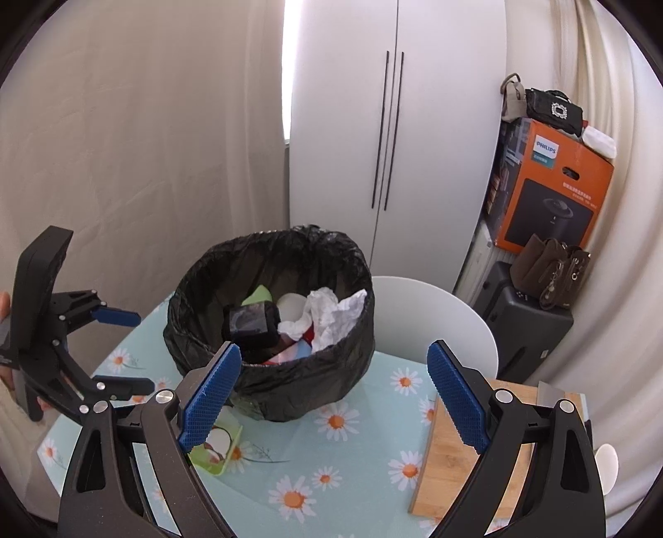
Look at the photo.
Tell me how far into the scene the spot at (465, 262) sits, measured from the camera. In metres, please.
1.231
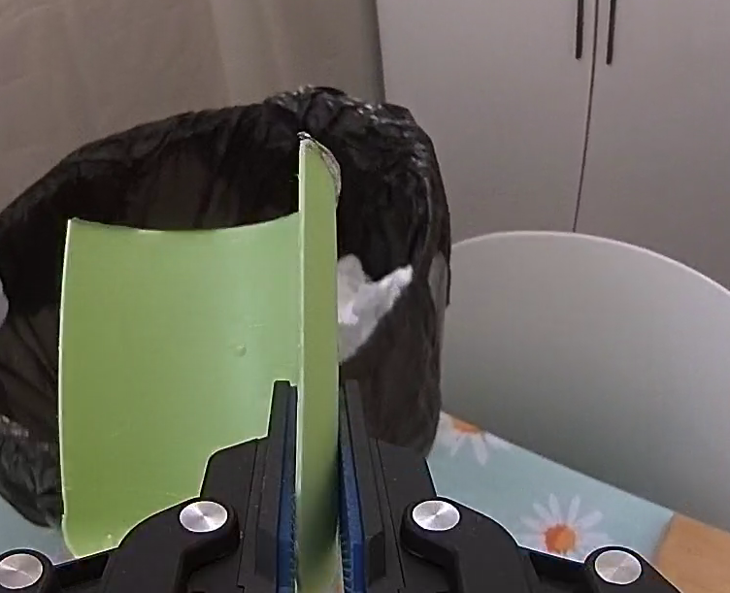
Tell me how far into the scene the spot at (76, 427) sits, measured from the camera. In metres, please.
0.144
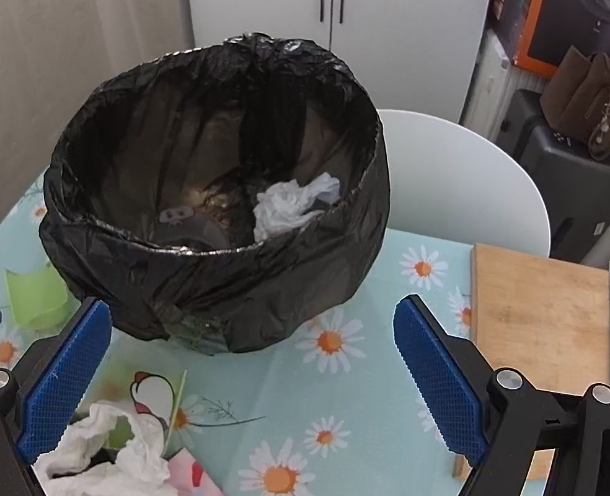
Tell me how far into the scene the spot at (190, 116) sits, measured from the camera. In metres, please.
0.353
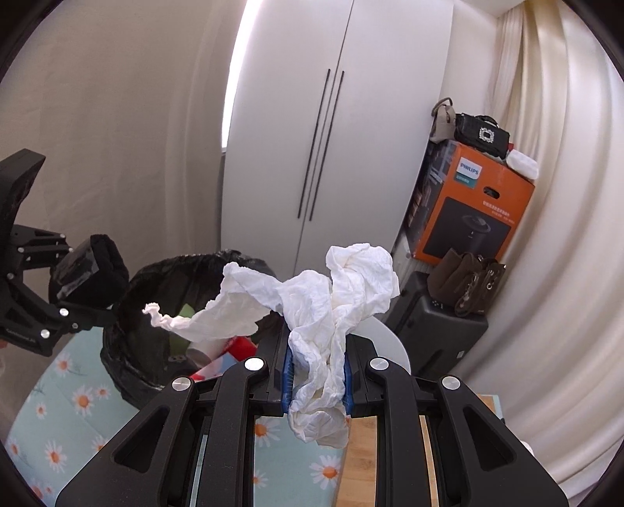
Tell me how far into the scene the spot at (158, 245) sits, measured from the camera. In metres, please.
0.861
